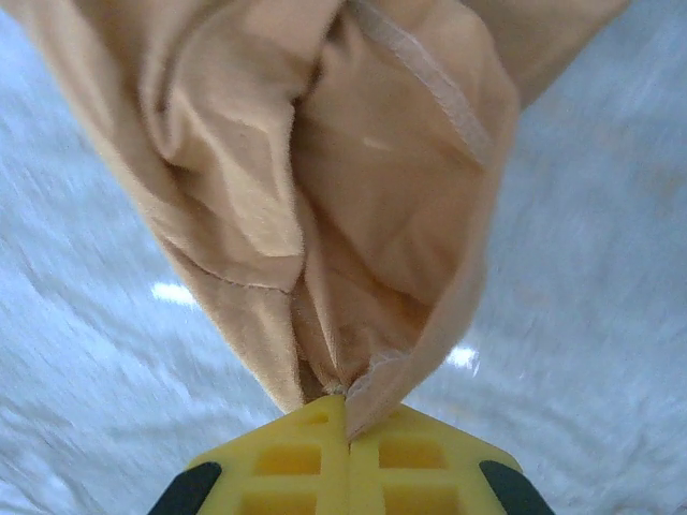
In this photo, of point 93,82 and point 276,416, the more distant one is point 276,416.
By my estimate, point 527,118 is 4.7 inches from the camera.
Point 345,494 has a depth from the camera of 2.2 inches.
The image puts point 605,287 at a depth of 5.0 inches.
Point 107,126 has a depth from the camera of 4.6 inches.
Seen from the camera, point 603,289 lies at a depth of 5.0 inches.
